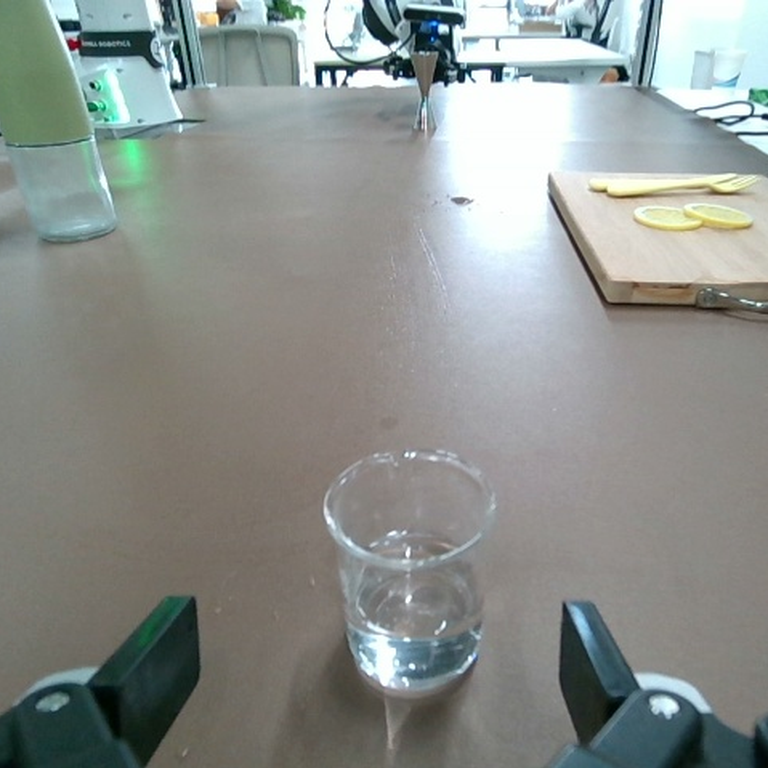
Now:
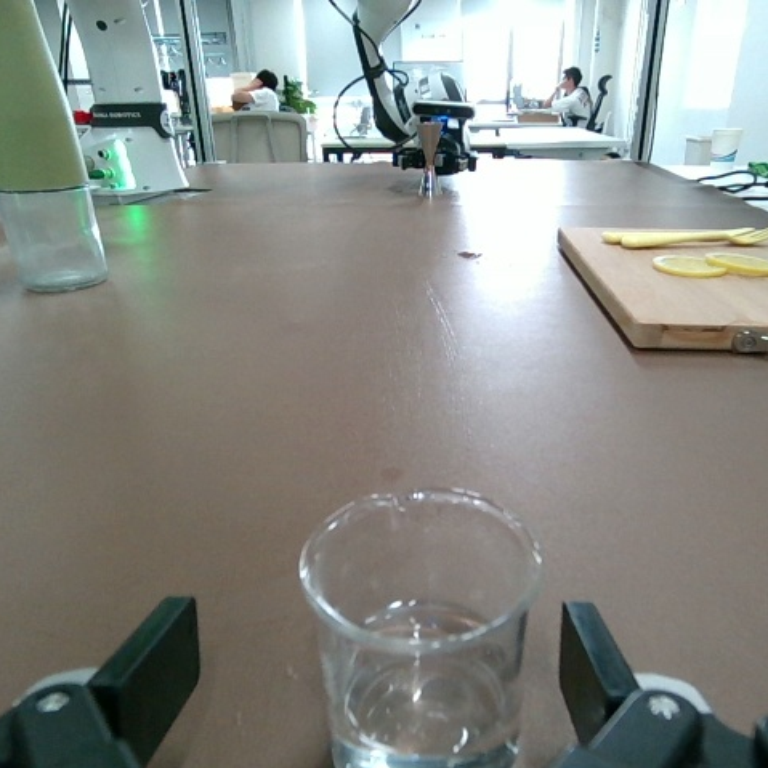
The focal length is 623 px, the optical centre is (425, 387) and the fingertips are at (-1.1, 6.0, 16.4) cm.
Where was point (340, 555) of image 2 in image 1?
[351, 498]
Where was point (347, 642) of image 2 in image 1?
[357, 561]
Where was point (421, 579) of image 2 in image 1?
[410, 513]
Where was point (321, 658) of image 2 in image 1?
[339, 572]
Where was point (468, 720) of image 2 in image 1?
[447, 615]
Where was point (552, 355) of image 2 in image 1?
[532, 309]
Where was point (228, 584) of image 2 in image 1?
[259, 516]
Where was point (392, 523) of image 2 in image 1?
[389, 474]
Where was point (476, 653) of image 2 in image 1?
[451, 567]
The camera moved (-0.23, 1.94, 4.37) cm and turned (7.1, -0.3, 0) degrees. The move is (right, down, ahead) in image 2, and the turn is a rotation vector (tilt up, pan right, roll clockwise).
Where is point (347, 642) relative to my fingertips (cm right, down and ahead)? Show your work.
Match in image 1: (357, 561)
Lens distortion: small
With the camera's turn undone = (357, 561) rotated by (-7.1, 0.3, 0) degrees = (357, 648)
Disparity in x = 357 - 347 = 10 px
Pixels from centre = 357 - 425 = -68 px
Depth = (focal length × move right - pixels from centre × move ahead) / disparity = (623 × (-0.23) - (-68) × 4.37) / 10 = (-143.29 - (-297.16)) / 10 = 153.87 / 10 = 15.4 cm
Right of the camera = (x - centre x) × depth / focal length = (347 - 425) × 15.4 / 623 = -1.9 cm
Down from the camera = (y - centre y) × depth / focal length = (642 - 387) × 15.4 / 623 = 6.3 cm
Offset = (right, down, depth) - fingertips = (-1.9, 6.3, 15.4) - (-1.1, 6.0, 16.4) = (-0.8, 0.3, -1.0) cm
Would closing now pinch that exact spot? yes
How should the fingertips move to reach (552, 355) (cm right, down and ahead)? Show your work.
Match in image 1: (532, 309)
Lens distortion: small
With the camera's turn undone = (532, 309) rotated by (-7.1, 0.3, 0) degrees = (535, 387)
Disparity in y = 387 - 355 = 32 px
Pixels from centre = 387 - 387 = 0 px
Depth = (focal length × move down - pixels from centre × move ahead) / disparity = (623 × 1.94 - 0 × 4.37) / 32 = (1208.62 - 0) / 32 = 1208.62 / 32 = 37.8 cm
Right of the camera = (x - centre x) × depth / focal length = (552 - 425) × 37.8 / 623 = 7.7 cm
Down from the camera = (y - centre y) × depth / focal length = (355 - 387) × 37.8 / 623 = -1.9 cm
Offset = (right, down, depth) - fingertips = (7.7, -1.9, 37.8) - (-1.1, 6.0, 16.4) = (8.8, -7.9, 21.4) cm
Would closing now pinch that exact spot? no
